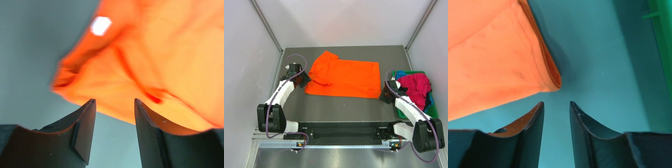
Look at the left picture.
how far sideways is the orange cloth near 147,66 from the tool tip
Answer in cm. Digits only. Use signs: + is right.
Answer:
6.3
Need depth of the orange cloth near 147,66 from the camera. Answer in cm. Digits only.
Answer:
26.7
